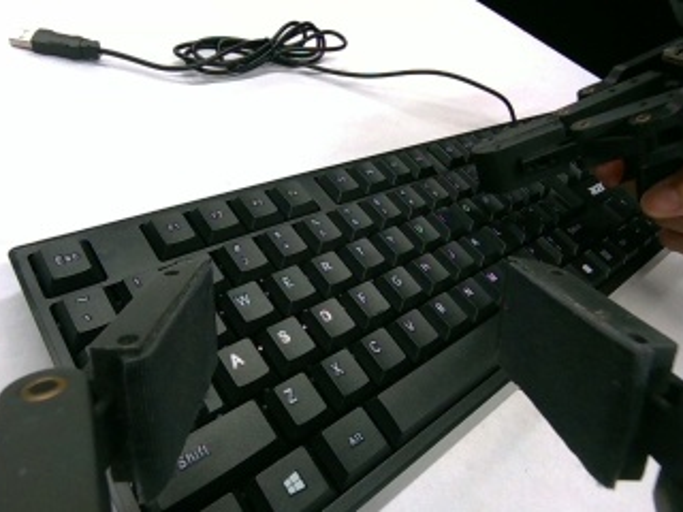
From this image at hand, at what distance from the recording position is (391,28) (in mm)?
446

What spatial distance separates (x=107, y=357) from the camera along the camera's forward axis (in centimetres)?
6.4

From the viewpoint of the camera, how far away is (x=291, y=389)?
5.78 inches

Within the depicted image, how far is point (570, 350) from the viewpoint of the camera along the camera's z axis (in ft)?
0.265

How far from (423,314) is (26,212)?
167mm

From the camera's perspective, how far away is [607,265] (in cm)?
25.2

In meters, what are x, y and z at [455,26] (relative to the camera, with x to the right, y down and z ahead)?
(0.124, -0.251, 0.510)

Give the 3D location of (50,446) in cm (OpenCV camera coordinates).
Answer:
(-3.5, 2.3, 5.3)

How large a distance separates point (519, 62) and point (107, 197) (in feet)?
1.459

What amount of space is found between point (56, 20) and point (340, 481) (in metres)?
0.319

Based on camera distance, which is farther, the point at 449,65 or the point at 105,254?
the point at 449,65

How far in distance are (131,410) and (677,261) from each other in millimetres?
359

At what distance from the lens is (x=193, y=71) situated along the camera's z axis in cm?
29.2

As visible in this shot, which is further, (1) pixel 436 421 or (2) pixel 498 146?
(2) pixel 498 146

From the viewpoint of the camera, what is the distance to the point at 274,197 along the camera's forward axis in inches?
8.06

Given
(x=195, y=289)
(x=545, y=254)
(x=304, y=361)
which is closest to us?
(x=195, y=289)

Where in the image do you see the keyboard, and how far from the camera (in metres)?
(348, 289), 0.188 metres

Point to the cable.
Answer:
(265, 50)

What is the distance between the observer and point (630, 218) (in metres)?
0.300
